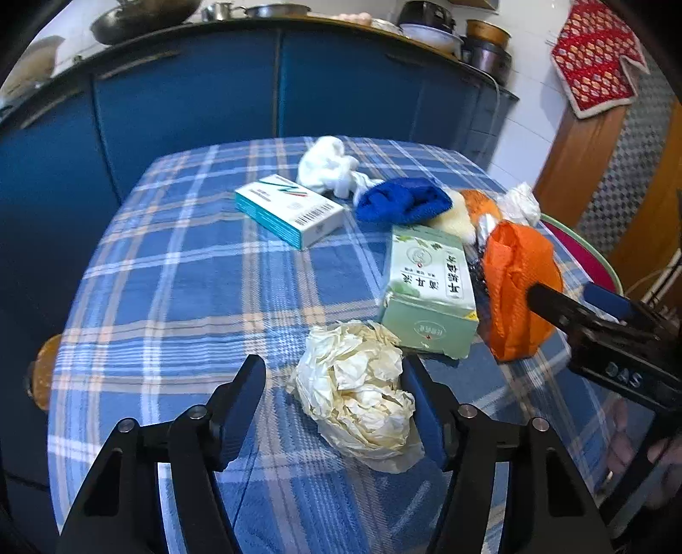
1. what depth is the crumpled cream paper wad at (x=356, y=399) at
The camera is 9.1 cm from the crumpled cream paper wad at (x=356, y=399).
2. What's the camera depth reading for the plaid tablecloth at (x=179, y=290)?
The camera is 16.1 cm from the plaid tablecloth at (x=179, y=290).
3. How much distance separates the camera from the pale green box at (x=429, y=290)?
Around 15.0 cm.
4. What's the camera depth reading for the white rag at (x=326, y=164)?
About 21.8 cm from the camera.
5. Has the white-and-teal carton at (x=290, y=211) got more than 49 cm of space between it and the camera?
Nope
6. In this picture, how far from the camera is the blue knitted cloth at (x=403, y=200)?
About 17.9 cm.
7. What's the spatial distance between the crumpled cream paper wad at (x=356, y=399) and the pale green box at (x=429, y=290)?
Straight line: 8.6 cm.
